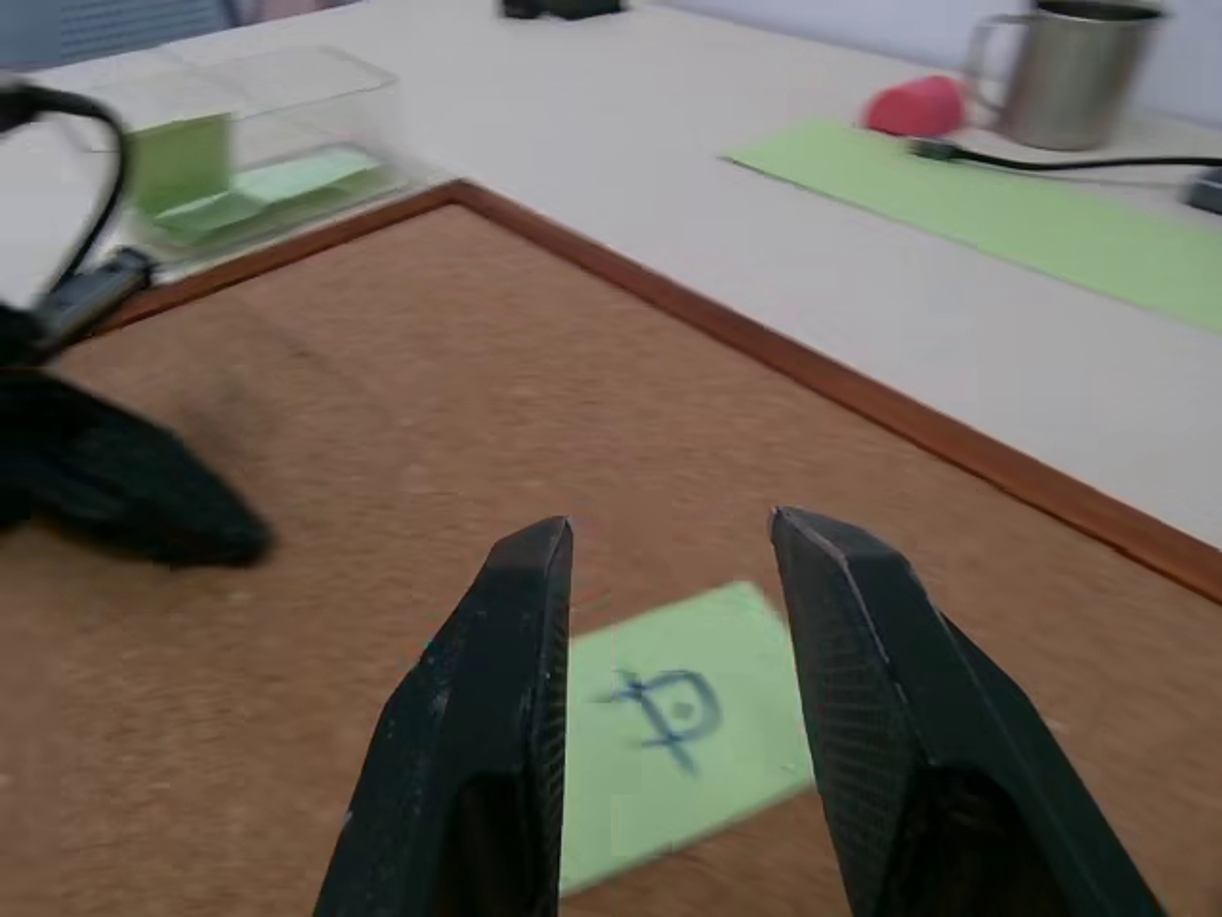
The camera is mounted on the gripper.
| the red pushpin width | 33 mm |
| dist the red pushpin @ (923,106) to the green note @ (684,707) | 422 mm |
| estimated depth of the red pushpin | 443 mm |
| the red pushpin len | 58 mm |
